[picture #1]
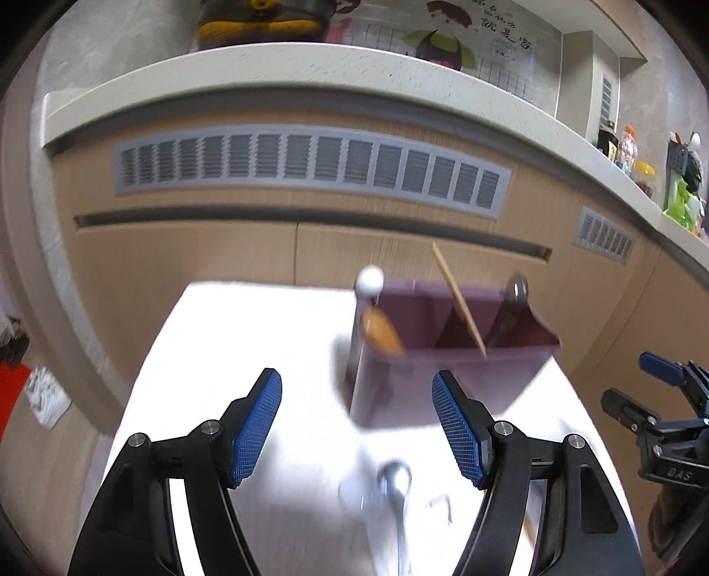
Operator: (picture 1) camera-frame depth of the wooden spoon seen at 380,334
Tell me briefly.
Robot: The depth is 17.6 cm.
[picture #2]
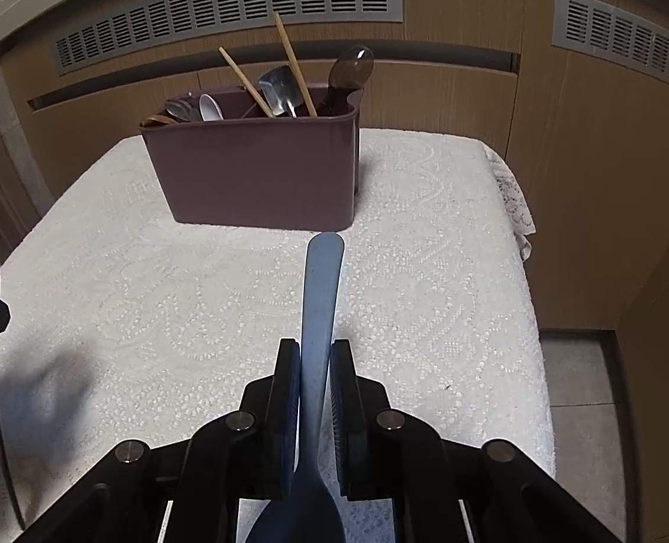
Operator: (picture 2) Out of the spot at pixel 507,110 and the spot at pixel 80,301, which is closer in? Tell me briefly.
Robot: The spot at pixel 80,301 is the nearer one.
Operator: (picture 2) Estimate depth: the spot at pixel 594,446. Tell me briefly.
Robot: Depth: 58.7 cm.
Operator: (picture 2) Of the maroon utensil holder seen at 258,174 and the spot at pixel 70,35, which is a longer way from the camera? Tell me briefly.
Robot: The spot at pixel 70,35, by depth.
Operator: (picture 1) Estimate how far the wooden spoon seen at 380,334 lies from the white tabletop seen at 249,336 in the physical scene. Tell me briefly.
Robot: Around 18.6 cm, point to point.
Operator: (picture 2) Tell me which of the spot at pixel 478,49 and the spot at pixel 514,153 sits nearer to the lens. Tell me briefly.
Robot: I'd say the spot at pixel 478,49.
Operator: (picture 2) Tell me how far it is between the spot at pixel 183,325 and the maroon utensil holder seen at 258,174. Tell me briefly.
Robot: Best guess: 13.1 cm.
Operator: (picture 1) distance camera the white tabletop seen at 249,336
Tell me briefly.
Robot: Close to 29.8 cm.
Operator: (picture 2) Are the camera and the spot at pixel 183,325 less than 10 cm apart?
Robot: No
